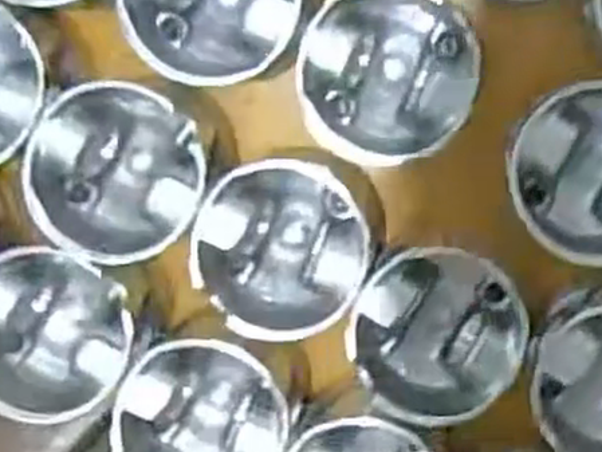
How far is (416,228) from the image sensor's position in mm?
544

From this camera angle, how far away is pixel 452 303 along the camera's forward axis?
51.5 centimetres

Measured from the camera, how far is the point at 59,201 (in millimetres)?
510

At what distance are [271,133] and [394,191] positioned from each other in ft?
0.268

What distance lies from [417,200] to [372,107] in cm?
6.9

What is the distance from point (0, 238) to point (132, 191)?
0.261 ft

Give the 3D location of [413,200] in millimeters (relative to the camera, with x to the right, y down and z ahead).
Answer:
(63, -14, 542)

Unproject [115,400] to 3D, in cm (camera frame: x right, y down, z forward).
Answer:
(-9.1, 8.6, 51.3)

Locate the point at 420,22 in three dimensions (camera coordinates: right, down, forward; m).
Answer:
(0.060, -0.103, 0.484)

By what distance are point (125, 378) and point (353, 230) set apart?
0.138m

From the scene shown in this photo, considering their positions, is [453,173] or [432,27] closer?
[432,27]

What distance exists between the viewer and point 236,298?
522 millimetres

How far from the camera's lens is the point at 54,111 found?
0.493 m

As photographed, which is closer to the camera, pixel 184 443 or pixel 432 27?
pixel 432 27

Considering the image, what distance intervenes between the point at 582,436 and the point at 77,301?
0.278 m

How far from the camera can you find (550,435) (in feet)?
1.571

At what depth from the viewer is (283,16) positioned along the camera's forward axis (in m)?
0.464

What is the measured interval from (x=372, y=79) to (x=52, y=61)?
0.159m

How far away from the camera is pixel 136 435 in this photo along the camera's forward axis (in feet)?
1.723

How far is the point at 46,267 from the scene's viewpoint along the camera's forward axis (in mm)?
524
